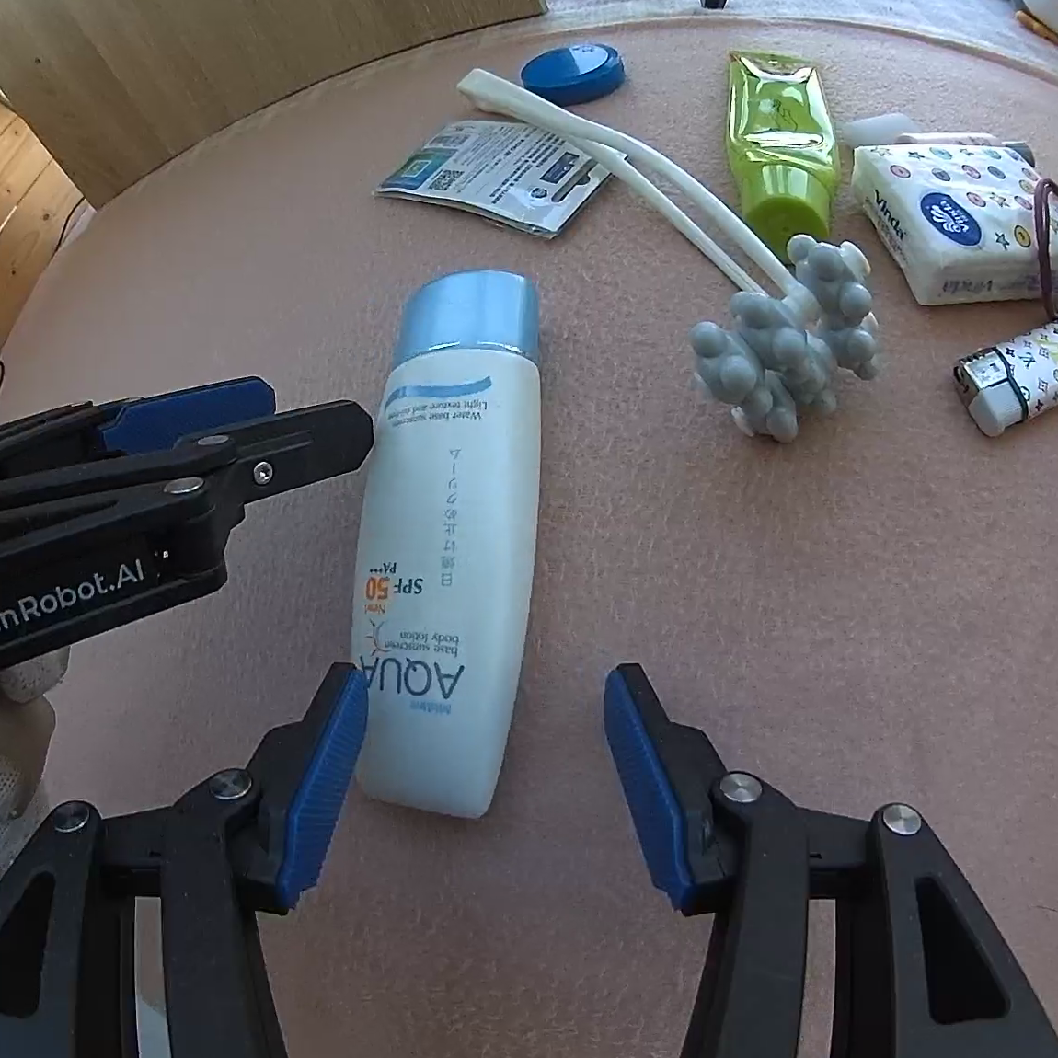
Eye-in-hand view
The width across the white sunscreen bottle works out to 4.3 cm.
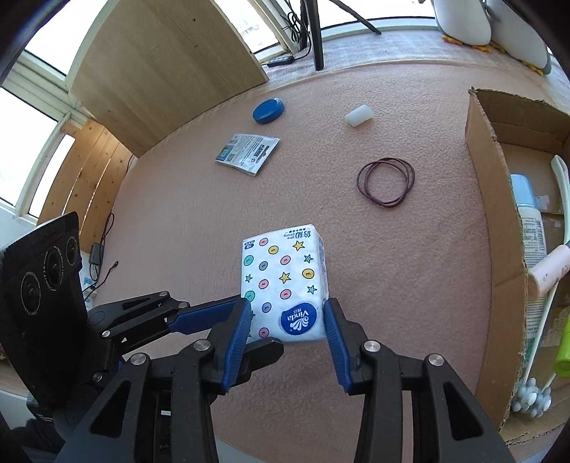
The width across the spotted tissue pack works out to 5.3 cm.
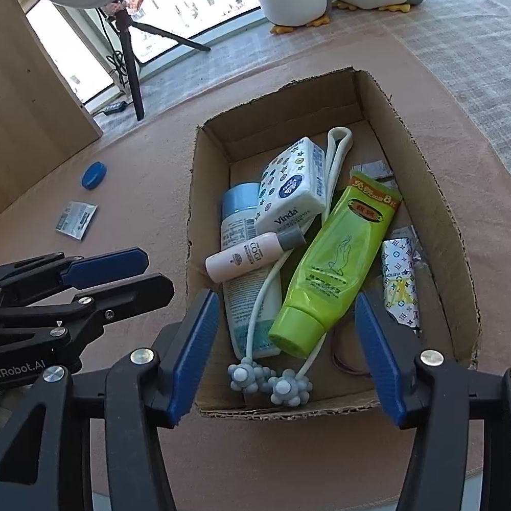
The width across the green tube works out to 4.2 cm.
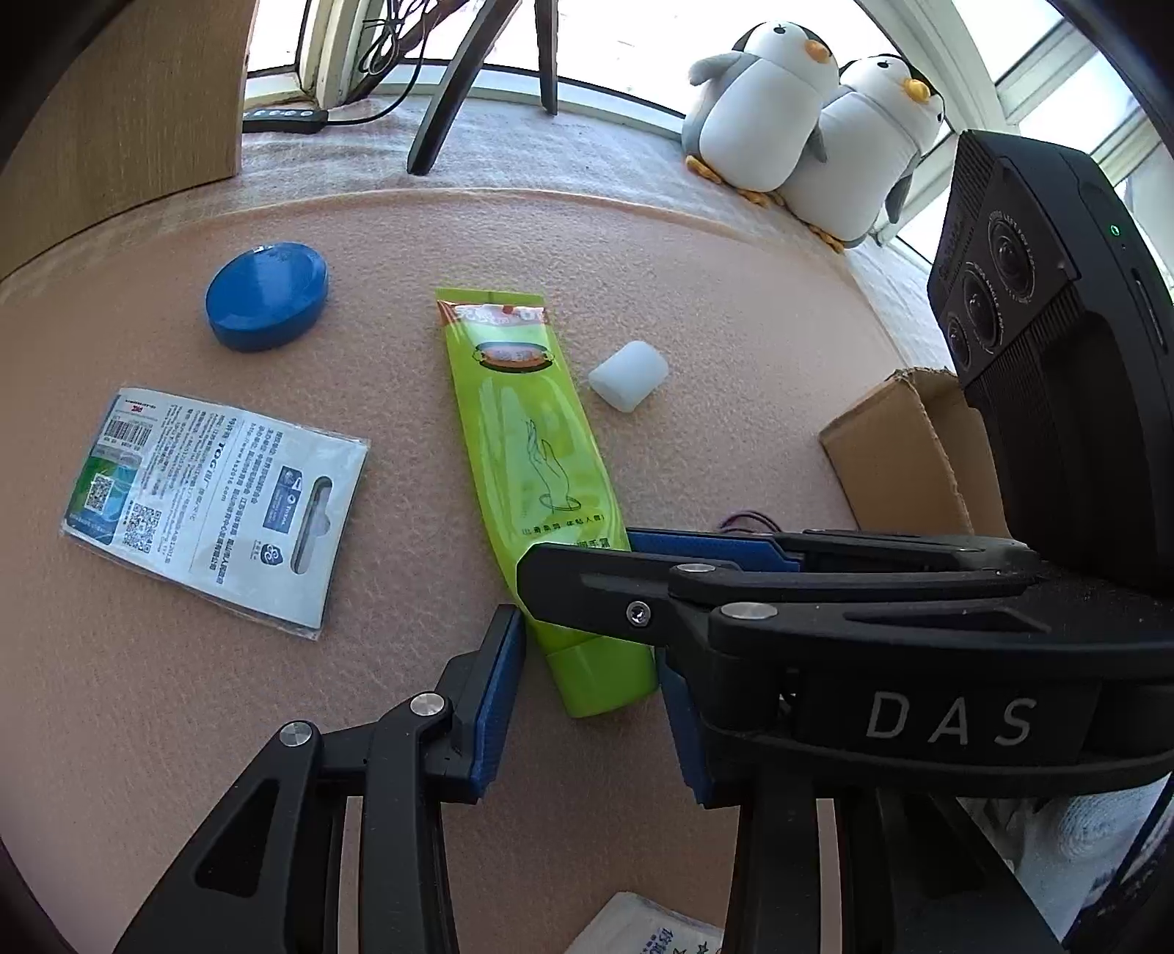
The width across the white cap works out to 2.1 cm.
